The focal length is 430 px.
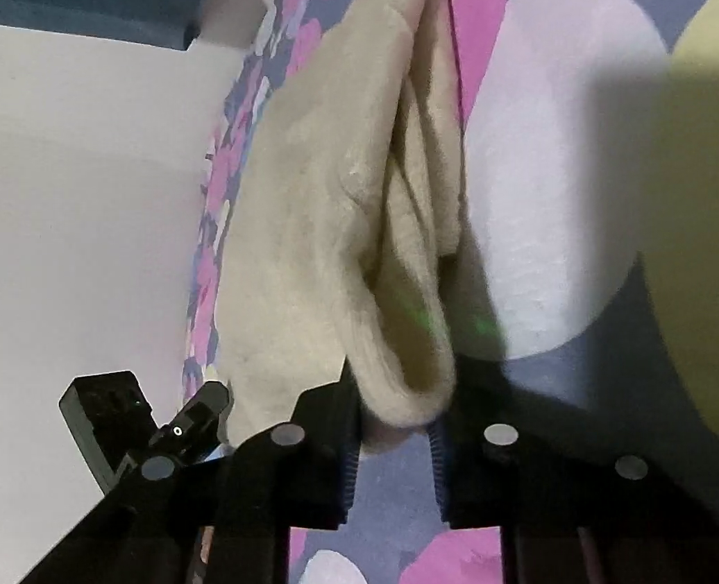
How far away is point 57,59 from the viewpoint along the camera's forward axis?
0.784 meters

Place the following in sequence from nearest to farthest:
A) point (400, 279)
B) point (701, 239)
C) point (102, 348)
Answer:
point (701, 239)
point (400, 279)
point (102, 348)

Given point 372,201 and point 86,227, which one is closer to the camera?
point 372,201

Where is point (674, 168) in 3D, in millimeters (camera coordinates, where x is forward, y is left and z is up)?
(66, -62, 23)

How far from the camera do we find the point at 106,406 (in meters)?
0.241

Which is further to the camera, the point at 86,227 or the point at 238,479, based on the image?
the point at 86,227

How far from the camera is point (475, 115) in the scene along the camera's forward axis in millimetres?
130

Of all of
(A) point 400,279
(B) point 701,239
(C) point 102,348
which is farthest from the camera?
(C) point 102,348

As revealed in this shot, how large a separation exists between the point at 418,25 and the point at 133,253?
1.279 metres

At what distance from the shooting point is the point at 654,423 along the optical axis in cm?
6.5

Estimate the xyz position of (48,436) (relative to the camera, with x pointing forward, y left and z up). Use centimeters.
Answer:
(97.4, 91.9, -44.5)

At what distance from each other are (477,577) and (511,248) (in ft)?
0.298

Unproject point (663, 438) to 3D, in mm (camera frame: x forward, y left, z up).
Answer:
(63, -55, -29)

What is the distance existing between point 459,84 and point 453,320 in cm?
8.7

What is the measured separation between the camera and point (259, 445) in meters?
0.081

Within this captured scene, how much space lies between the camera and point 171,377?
118.9cm

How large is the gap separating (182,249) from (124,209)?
23.8 centimetres

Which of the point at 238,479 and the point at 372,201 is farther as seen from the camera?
the point at 372,201

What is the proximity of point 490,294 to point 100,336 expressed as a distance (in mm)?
1300

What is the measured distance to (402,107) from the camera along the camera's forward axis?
5.51 inches

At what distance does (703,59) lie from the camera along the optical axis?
57 mm

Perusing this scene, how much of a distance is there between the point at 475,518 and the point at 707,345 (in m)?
0.052

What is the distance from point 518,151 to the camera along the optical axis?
0.110m
